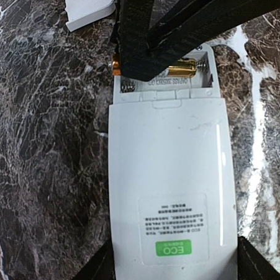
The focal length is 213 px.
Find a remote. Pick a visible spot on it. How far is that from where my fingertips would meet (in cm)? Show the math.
Where the fingertips would meet: pixel (177, 248), depth ≈ 9.2 cm
Remote: pixel (172, 173), depth ≈ 8.7 cm
Forward = object depth − fingertip depth = 8.7 − 9.2 = -0.5 cm
Right of the fingertips ≈ -0.2 cm
Down from the fingertips ≈ -3.9 cm
Distance = √(forward² + right² + down²) = √((-0.5)² + (-0.2)² + (-3.9)²) = 3.9 cm
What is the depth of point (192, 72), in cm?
10.4
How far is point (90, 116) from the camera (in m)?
0.112
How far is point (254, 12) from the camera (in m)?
0.063
